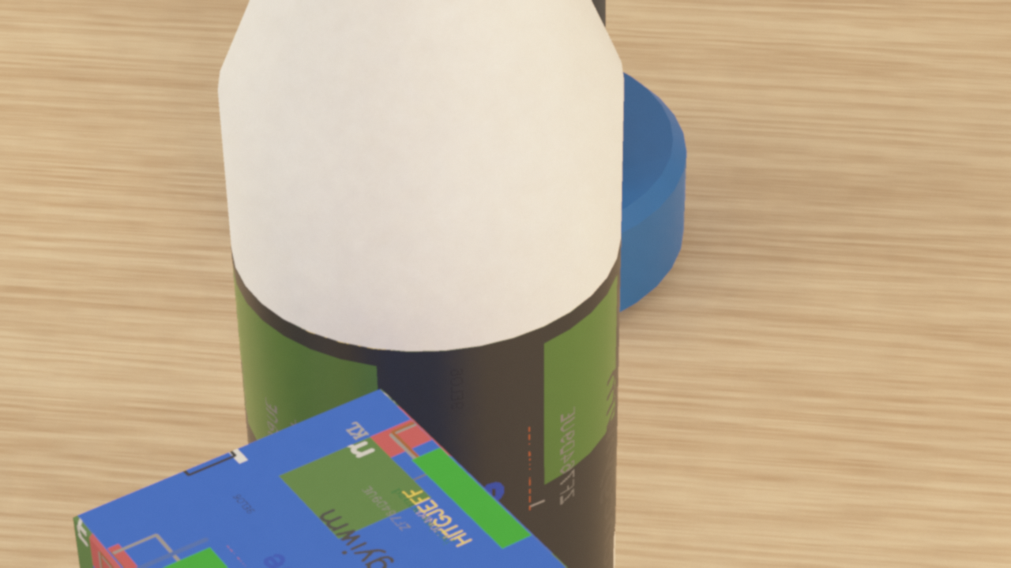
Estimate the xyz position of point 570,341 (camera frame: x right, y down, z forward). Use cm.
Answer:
(1.2, 1.1, 49.8)

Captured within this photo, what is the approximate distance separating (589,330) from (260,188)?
2.75 inches

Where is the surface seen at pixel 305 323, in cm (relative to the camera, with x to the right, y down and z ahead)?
(-3.7, 0.7, 48.9)

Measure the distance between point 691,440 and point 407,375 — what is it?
22.3 cm

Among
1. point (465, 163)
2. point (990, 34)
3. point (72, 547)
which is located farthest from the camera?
point (990, 34)

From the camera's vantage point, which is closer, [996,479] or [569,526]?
[569,526]

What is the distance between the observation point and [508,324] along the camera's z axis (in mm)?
485

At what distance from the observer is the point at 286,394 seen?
50.4 centimetres

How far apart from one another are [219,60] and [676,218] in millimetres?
188

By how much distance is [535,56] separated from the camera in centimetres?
46.6

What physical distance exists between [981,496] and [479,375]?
23.2cm

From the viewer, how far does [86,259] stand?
76.9 cm

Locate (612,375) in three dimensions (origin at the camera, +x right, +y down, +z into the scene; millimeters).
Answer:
(21, 18, 522)

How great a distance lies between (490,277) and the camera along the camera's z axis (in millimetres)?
478

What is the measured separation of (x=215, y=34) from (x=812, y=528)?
30.4 centimetres

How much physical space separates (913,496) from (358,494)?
0.927 ft

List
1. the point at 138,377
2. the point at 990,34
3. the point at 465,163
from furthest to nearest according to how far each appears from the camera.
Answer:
the point at 990,34
the point at 138,377
the point at 465,163

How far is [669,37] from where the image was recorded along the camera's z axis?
0.869 meters

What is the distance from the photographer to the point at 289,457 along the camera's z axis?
17.20 inches

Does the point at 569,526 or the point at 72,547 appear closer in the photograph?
the point at 569,526

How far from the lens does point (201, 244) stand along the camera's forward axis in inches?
30.49

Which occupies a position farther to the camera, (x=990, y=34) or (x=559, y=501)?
(x=990, y=34)

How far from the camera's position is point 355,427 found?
44.3 centimetres
